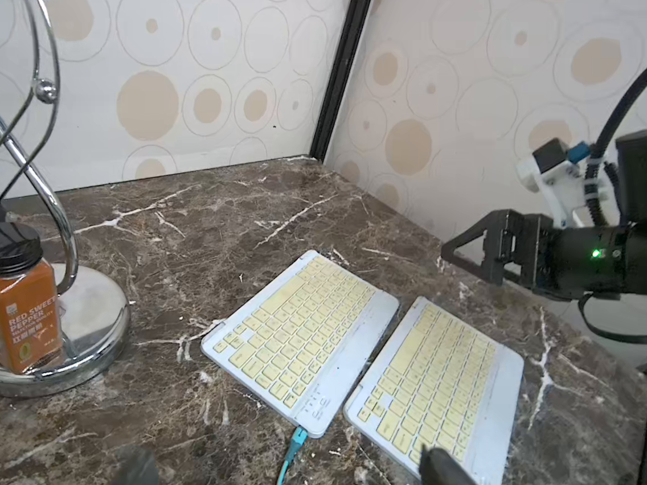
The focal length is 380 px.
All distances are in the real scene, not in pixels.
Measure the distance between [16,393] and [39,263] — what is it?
11.2 centimetres

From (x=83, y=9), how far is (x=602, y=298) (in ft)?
2.169

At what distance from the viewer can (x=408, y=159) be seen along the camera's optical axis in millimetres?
835

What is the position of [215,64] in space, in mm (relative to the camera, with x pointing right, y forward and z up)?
(-192, 657, 290)

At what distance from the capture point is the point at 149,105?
1.983ft

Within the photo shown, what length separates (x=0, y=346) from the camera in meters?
0.264

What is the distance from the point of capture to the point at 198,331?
401 millimetres

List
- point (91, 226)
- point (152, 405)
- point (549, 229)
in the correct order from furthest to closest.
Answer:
point (91, 226) → point (549, 229) → point (152, 405)

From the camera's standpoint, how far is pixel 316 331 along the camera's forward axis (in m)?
0.449

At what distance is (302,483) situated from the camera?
31.1 centimetres

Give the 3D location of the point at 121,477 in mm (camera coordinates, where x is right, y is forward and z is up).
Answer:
(-41, 72, -44)

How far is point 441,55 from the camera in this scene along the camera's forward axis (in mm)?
750

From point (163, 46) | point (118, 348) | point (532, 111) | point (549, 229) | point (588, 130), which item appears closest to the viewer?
point (118, 348)

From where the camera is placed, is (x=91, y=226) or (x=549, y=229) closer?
(x=549, y=229)

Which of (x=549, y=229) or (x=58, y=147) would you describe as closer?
(x=549, y=229)

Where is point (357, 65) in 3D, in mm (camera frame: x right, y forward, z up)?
(69, 865, 364)

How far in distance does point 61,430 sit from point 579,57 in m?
0.789

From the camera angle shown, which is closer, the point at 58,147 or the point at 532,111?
the point at 58,147

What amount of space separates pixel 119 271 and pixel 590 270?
1.577ft

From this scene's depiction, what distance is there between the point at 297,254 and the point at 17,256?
0.368 m

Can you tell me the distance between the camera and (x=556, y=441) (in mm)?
436

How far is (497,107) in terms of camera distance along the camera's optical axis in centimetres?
70.8

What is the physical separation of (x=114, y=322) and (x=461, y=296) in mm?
486
